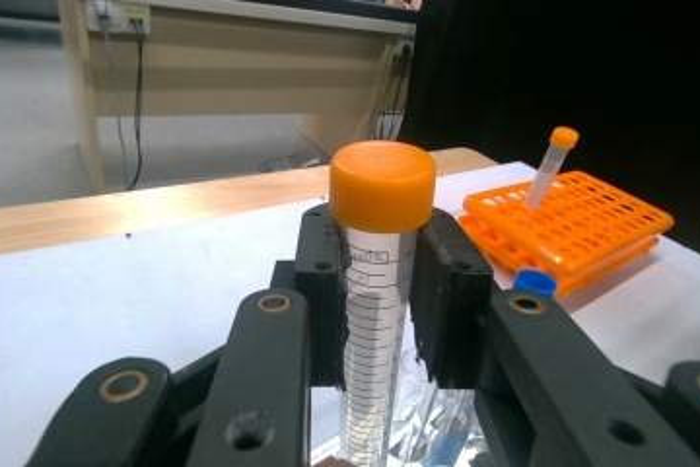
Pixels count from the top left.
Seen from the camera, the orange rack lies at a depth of 0.415 metres.
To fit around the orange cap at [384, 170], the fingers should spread 0.022 metres.
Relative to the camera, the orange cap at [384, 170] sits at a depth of 0.089 metres.
